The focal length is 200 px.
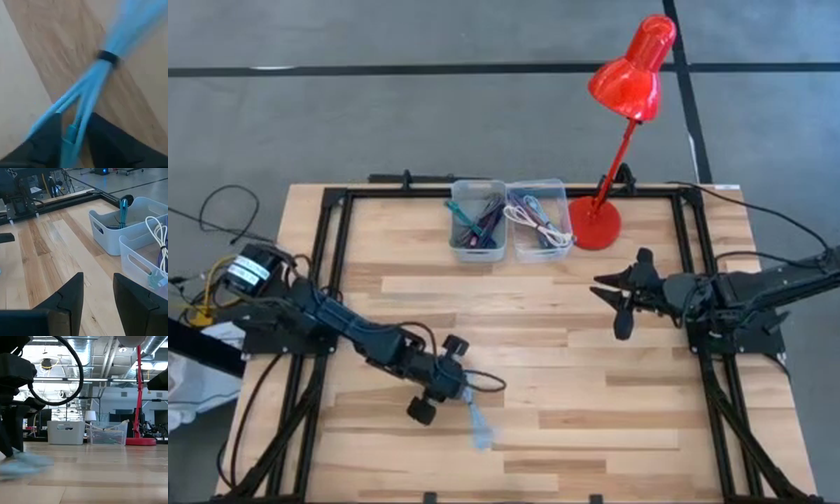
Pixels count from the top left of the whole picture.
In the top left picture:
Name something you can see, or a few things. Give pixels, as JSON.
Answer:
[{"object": "light-blue USB cable", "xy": [118, 43]}, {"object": "black tie", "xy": [107, 56]}]

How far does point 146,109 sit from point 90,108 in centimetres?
3.0

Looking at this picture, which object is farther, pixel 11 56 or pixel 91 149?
pixel 11 56

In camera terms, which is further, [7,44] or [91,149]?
[7,44]

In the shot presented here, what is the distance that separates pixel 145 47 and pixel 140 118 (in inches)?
1.49

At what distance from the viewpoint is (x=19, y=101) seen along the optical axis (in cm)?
11.5

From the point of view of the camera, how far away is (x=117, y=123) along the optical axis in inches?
4.31

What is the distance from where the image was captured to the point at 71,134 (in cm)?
10.5

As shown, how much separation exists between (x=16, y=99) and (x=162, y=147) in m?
0.084

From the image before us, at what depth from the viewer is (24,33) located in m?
0.122

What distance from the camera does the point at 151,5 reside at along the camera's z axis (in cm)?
11.9

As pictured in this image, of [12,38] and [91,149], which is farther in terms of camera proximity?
[12,38]

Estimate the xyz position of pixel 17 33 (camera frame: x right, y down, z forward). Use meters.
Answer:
(-0.042, -0.031, 0.123)

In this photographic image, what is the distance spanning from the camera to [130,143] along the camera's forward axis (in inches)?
2.86

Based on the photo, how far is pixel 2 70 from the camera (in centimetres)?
11.9

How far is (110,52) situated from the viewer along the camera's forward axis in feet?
0.376

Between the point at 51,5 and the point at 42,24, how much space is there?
0.013 m

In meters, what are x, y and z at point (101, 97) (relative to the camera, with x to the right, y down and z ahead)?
(0.009, 0.007, 0.111)
